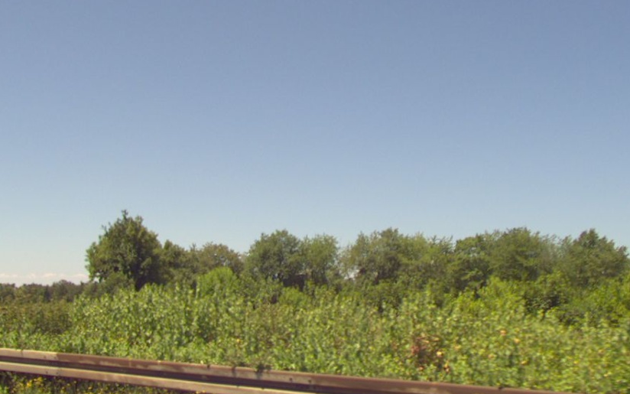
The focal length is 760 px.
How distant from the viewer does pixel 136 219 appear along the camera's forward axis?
64700 mm

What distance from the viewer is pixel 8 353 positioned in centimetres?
989

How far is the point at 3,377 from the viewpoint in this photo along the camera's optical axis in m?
11.1

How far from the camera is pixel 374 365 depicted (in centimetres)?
744

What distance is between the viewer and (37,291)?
12.1m

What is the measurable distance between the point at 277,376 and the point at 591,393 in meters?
2.75

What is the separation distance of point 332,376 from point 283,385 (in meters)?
0.56

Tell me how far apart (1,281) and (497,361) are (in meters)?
25.0

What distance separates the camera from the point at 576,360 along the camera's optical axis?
642 centimetres

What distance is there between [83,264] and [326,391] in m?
66.1

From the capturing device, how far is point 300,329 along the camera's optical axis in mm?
8885

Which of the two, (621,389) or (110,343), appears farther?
(110,343)

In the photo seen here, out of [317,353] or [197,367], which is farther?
[317,353]

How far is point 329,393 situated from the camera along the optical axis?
7016 mm

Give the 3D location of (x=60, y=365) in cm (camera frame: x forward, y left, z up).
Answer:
(927, 324, -207)

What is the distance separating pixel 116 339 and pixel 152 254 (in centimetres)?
6076

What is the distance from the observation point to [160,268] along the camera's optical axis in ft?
225

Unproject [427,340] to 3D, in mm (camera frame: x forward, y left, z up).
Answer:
(7735, -1118, -1406)

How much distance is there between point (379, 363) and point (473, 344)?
112 centimetres

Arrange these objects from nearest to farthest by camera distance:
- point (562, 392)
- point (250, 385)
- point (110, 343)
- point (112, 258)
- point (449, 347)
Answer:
point (562, 392) → point (250, 385) → point (449, 347) → point (110, 343) → point (112, 258)

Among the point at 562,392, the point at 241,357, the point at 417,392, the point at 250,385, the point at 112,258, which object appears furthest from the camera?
the point at 112,258

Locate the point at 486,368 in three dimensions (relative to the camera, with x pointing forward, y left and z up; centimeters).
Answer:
(672, -147, -145)

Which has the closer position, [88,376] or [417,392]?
[417,392]
